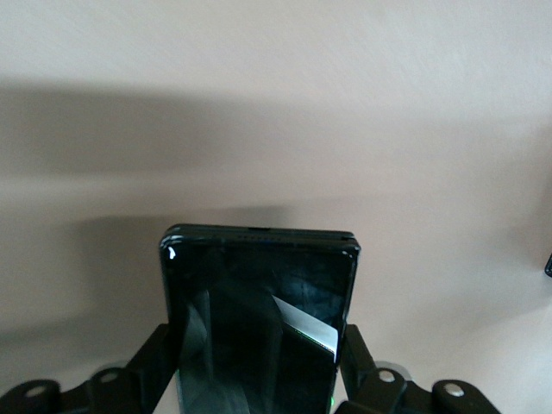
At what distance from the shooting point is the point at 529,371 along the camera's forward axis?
0.518 m

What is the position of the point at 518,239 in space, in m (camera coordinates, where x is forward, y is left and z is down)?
(0.342, -0.248, 0.030)

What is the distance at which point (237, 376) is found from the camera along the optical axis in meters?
0.137

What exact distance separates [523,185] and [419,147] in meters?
0.159

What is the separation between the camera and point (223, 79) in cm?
14.6

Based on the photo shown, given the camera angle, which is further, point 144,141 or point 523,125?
point 523,125

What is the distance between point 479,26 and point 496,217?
0.173 metres

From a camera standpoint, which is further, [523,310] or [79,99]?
[523,310]

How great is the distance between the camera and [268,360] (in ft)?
0.441

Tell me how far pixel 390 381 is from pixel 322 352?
0.106 feet

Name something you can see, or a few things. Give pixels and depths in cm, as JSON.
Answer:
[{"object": "slim phone", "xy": [260, 294], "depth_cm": 12.3}]

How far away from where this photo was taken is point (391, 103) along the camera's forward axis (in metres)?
0.196

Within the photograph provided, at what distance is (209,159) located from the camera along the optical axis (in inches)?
6.18

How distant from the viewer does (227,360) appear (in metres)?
0.134

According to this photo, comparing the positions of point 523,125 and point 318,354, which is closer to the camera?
point 318,354

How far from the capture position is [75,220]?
13.8 cm

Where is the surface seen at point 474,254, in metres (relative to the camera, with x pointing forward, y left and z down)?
(0.311, -0.184, 0.041)

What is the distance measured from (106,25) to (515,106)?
0.281m
